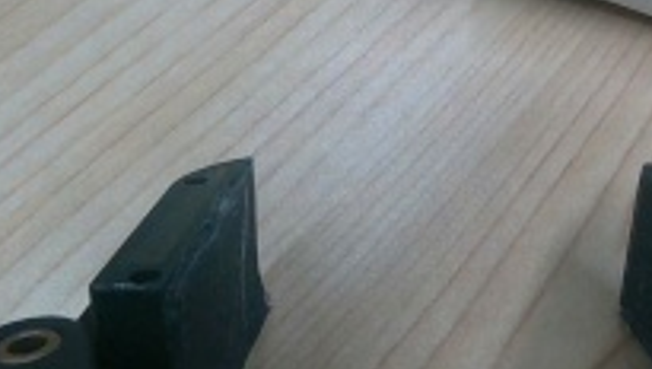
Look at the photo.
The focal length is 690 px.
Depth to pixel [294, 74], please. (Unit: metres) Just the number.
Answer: 0.13
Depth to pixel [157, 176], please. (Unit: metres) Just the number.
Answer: 0.12
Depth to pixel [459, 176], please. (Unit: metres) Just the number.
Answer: 0.11
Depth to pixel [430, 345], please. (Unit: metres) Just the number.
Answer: 0.10
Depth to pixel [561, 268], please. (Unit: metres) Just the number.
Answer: 0.11
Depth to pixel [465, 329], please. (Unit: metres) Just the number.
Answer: 0.10
